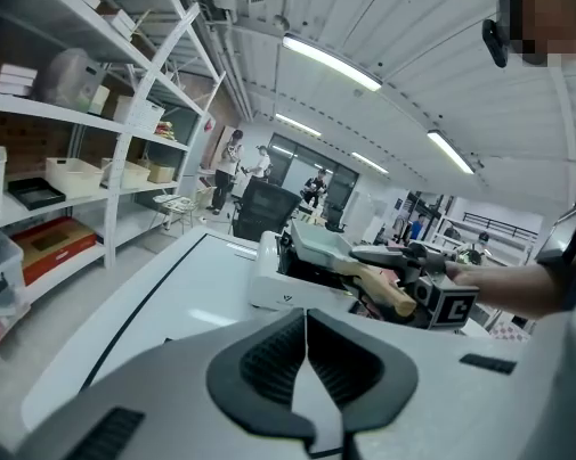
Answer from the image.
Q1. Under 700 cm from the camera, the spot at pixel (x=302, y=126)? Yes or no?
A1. yes

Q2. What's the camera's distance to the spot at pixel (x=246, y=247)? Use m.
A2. 0.536 m

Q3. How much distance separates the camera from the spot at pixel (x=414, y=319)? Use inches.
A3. 6.7 in

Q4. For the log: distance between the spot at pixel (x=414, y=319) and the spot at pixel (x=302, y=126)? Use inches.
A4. 176.8 in

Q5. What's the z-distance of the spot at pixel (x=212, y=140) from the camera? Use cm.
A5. 359.9 cm

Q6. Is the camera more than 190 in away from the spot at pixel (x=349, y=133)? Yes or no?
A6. no

